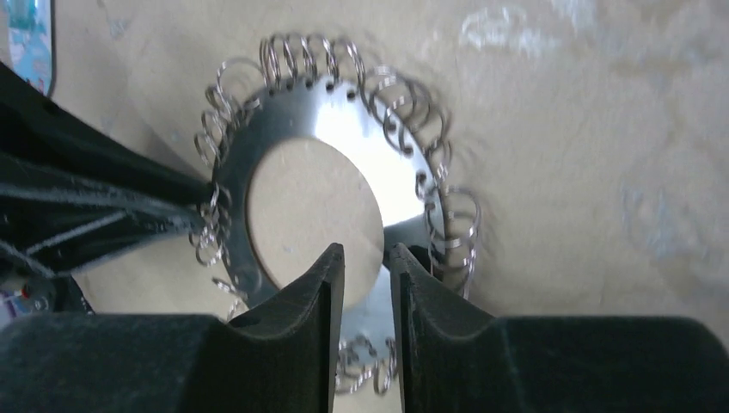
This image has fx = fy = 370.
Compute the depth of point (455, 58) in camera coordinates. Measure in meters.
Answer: 0.131 m
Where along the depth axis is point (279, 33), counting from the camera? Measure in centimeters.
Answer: 16.9 cm
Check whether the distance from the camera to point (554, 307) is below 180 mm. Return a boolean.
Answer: true
